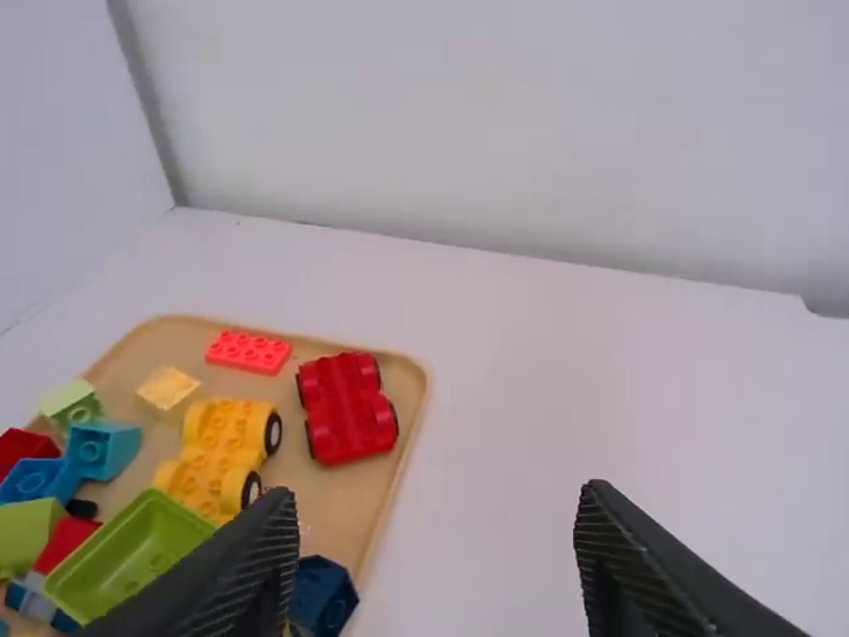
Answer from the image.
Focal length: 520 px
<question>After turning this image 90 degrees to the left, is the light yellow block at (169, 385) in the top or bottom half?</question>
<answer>Bottom.</answer>
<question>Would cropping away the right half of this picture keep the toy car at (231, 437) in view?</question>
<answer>Yes.</answer>
